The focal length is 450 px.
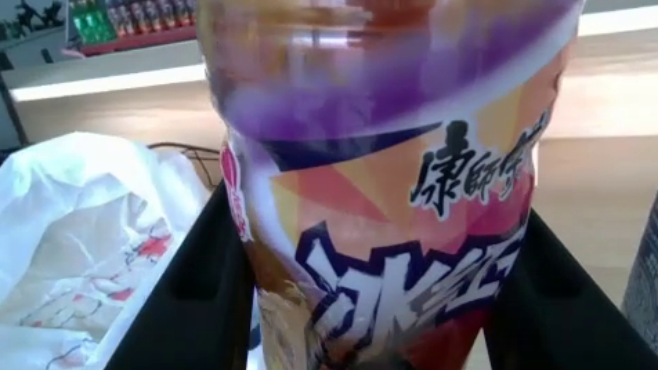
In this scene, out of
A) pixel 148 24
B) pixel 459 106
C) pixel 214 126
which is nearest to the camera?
pixel 459 106

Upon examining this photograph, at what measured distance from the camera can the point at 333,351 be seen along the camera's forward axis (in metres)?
0.09

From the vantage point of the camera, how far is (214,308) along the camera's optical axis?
77mm

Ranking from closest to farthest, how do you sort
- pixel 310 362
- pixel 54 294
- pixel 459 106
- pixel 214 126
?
pixel 459 106 → pixel 310 362 → pixel 54 294 → pixel 214 126

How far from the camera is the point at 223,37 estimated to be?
0.07 meters

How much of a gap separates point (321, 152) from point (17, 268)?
22.59 inches

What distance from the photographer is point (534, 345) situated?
2.95 inches

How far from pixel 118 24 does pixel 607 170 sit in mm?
2018

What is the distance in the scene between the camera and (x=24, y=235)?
0.53 m

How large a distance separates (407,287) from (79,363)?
425 millimetres

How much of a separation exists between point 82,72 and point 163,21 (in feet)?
4.55

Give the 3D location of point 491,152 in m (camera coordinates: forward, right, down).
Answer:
(0.067, 0.024, -0.005)

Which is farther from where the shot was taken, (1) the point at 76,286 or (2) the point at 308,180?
(1) the point at 76,286

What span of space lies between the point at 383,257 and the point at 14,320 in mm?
540

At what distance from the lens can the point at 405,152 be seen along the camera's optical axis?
64 millimetres

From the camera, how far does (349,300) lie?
7.9 centimetres

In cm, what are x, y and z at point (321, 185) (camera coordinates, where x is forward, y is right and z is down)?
(6.8, -0.1, 0.0)

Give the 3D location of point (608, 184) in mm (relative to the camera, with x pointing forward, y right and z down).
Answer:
(442, 276, -1)

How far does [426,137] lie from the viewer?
2.47 inches

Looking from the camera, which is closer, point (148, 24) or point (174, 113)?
point (174, 113)

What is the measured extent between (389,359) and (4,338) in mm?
505

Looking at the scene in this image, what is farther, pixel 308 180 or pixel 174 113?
pixel 174 113

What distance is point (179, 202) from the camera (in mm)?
492
